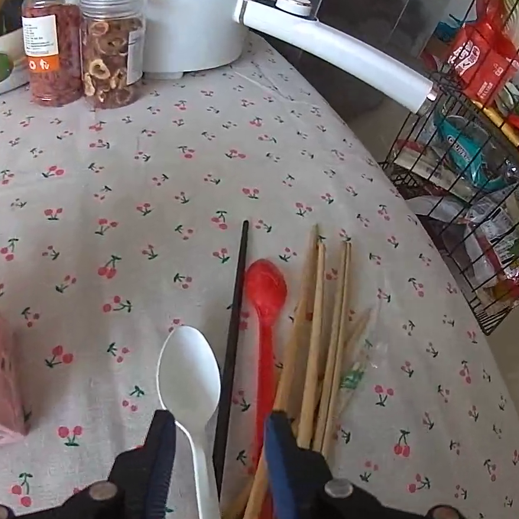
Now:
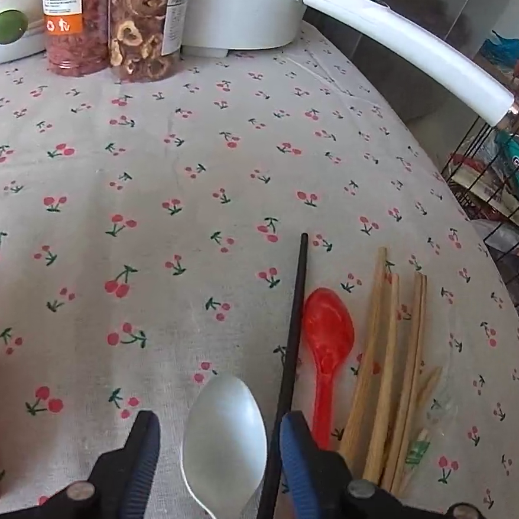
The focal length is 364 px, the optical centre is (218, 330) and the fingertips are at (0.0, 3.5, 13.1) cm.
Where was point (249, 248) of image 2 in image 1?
[205, 235]
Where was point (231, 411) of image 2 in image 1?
[194, 349]
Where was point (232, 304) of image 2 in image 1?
[193, 277]
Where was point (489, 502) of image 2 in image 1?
[429, 424]
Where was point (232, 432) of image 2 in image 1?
[196, 365]
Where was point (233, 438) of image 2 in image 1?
[197, 368]
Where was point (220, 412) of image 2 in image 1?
[186, 351]
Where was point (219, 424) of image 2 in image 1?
[186, 359]
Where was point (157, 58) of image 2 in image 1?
[123, 87]
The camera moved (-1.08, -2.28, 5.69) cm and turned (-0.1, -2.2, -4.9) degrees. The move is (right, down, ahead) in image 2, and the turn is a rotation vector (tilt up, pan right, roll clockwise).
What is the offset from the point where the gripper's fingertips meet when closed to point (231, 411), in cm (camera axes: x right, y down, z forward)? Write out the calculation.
Same point in image 1: (194, 349)
Lens distortion: small
Corrected for the turn = (194, 349) rotated by (0.1, 2.2, 4.9) degrees = (206, 347)
Shift in y = 347 − 411 = -64 px
Pixels from centre = 347 − 330 = 17 px
Depth = (focal length × move down − pixels from centre × move ahead) / shift = (364 × (-2.28) − 17 × 5.69) / (-64) = (-829.92 − 96.73) / (-64) = -926.65 / (-64) = 14.5 cm
Right of the camera = (x − centre x) × depth / focal length = (231 − 218) × 14.5 / 364 = 0.5 cm
Down from the camera = (y − centre y) × depth / focal length = (411 − 330) × 14.5 / 364 = 3.2 cm
From the fingertips = (right, down, depth) − fingertips = (0.5, 3.2, 14.5) − (0.0, 3.5, 13.1) = (0.5, -0.3, 1.4) cm
Between the fingers? maybe
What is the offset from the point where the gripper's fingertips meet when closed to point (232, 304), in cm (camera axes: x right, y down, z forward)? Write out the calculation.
Same point in image 1: (193, 277)
Lens distortion: small
Corrected for the turn = (193, 277) rotated by (0.1, 2.2, 4.9) degrees = (212, 275)
Shift in y = 275 − 304 = -29 px
Pixels from centre = 275 − 330 = -55 px
Depth = (focal length × move down − pixels from centre × move ahead) / shift = (364 × (-2.28) − (-55) × 5.69) / (-29) = (-829.92 − (-312.95)) / (-29) = -516.97 / (-29) = 17.8 cm
Right of the camera = (x − centre x) × depth / focal length = (232 − 218) × 17.8 / 364 = 0.7 cm
Down from the camera = (y − centre y) × depth / focal length = (304 − 330) × 17.8 / 364 = -1.3 cm
From the fingertips = (right, down, depth) − fingertips = (0.7, -1.3, 17.8) − (0.0, 3.5, 13.1) = (0.7, -4.8, 4.7) cm
Between the fingers? no
